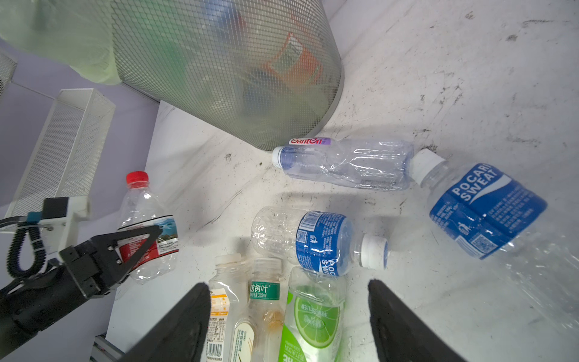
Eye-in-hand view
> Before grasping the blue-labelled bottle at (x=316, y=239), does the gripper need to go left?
no
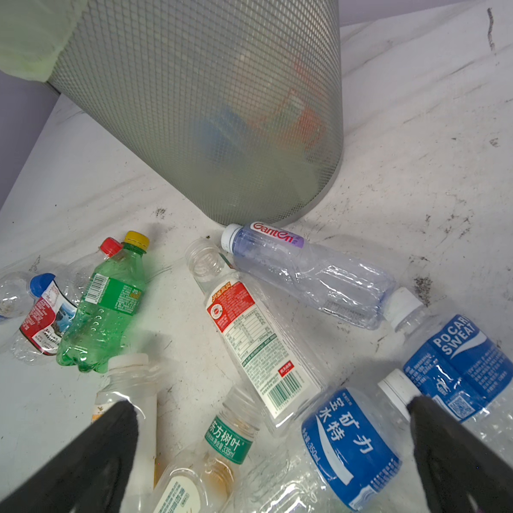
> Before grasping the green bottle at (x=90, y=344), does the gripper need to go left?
yes
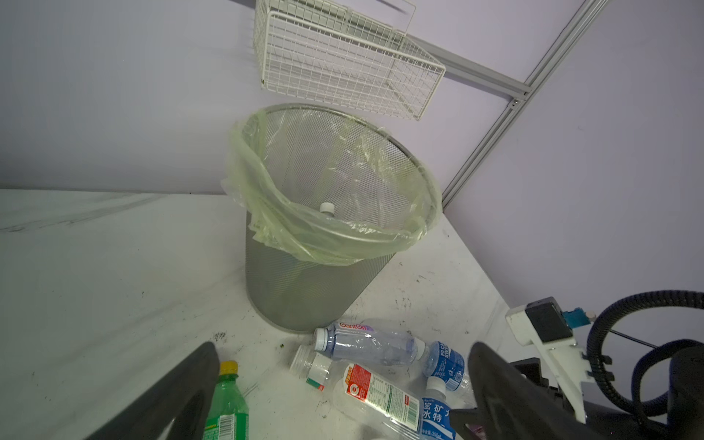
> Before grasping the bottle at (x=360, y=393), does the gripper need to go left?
no
